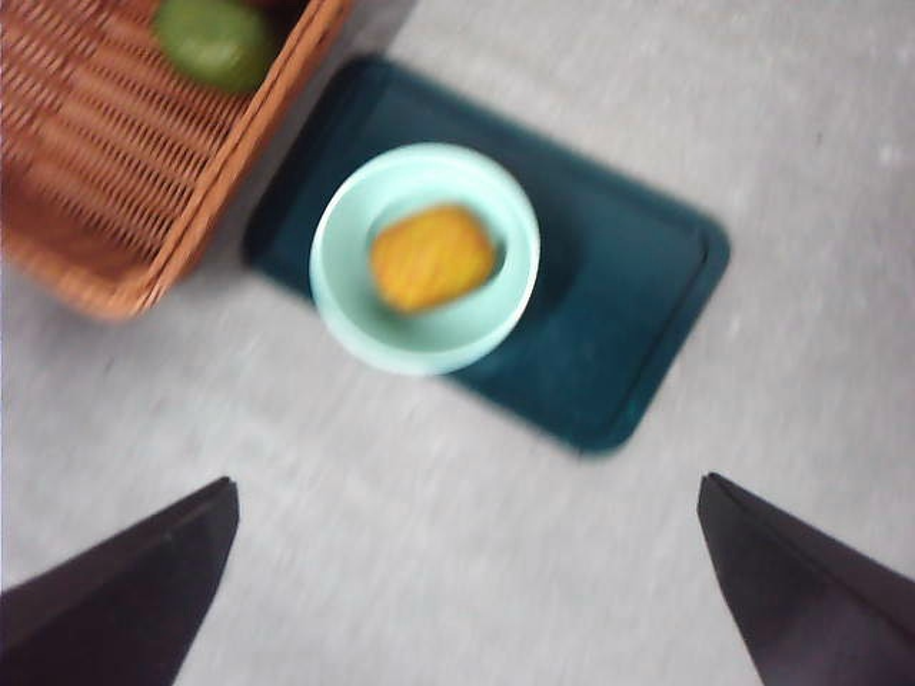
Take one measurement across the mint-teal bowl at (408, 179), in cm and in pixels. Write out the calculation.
Physical span ≈ 12.1 cm
Edge pixels: (310, 258), (538, 258)
Apparent span = 538 - 310 = 228 px
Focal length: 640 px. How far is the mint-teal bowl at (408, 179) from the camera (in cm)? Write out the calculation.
Distance = focal length × physical span / apparent span = 640 × 12.1 / 228 = 34.0 cm
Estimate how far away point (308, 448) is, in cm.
39.4
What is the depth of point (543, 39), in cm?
40.6
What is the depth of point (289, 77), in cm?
35.8
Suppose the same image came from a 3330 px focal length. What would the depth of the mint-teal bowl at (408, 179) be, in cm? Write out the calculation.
Distance = focal length × physical span / apparent span = 3330 × 12.1 / 228 = 176.7 cm
